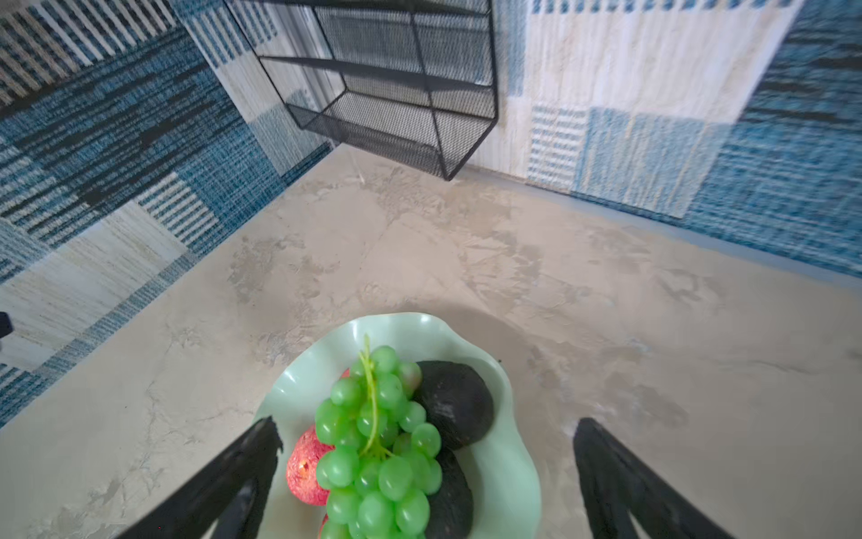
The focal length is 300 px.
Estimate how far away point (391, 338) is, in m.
0.285
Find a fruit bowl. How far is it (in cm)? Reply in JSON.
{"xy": [498, 466], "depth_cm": 21.9}
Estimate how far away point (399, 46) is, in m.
0.455
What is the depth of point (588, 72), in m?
0.336
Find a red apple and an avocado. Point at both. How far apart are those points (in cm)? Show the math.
Red apple: at (310, 450), depth ≈ 23.9 cm
Avocado: at (453, 395), depth ≈ 21.9 cm
Gap in the image plane ≈ 12.1 cm
Depth gap = 23.9 − 21.9 = 2.0 cm
Total distance = √(gap in the image plane² + depth gap²) = √(12.1² + 2.0²) = 12.3 cm
